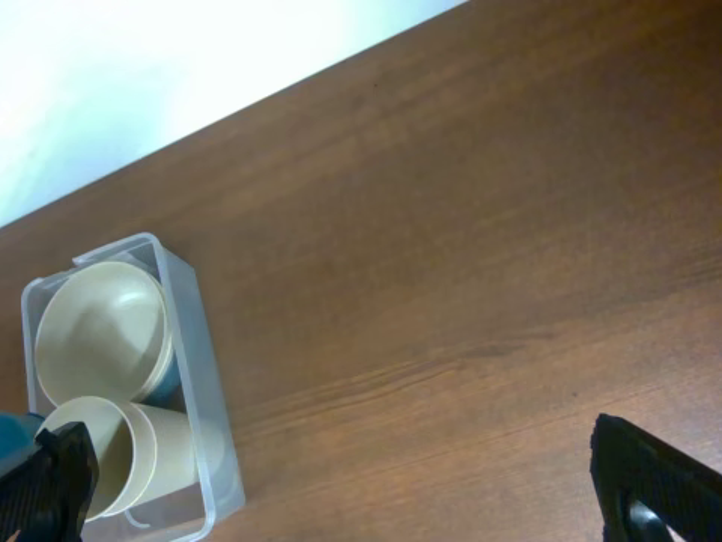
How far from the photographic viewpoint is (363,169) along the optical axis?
594 mm

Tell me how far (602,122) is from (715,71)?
0.121 meters

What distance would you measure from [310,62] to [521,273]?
14.83 inches

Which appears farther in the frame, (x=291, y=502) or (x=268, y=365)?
(x=268, y=365)

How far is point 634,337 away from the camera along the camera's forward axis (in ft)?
1.582

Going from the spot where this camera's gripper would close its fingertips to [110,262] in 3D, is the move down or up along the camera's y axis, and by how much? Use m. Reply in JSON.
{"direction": "up", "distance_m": 0.044}

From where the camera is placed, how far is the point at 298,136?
24.71 inches

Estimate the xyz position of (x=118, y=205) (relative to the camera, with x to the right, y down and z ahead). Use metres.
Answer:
(-0.342, -0.092, 0.664)

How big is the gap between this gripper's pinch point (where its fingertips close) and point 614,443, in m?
0.052

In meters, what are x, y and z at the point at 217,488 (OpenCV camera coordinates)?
(-0.138, 0.208, 0.458)

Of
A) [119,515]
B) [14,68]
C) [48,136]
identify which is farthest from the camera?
[48,136]

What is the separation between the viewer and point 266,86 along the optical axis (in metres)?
0.644

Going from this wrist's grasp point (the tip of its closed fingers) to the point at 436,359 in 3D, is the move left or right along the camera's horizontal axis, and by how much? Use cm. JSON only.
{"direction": "right", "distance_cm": 8.5}

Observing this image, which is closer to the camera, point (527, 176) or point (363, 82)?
point (527, 176)

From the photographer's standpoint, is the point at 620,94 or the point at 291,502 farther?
the point at 620,94

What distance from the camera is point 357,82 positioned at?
630 millimetres

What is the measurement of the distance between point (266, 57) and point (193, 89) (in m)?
0.102

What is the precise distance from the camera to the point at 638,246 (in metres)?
0.503

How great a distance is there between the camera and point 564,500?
1.503ft

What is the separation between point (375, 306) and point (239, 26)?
0.355 metres

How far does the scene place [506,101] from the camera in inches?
22.73

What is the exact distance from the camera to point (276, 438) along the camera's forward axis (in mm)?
529

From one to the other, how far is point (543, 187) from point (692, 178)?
0.459ft

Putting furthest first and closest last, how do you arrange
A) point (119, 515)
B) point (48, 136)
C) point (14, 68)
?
1. point (48, 136)
2. point (119, 515)
3. point (14, 68)

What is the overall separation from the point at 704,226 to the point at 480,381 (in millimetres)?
265

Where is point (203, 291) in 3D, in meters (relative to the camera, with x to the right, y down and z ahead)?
(-0.196, 0.025, 0.597)

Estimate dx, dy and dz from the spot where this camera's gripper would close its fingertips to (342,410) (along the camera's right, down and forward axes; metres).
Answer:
(-0.014, 0.114, 0.428)
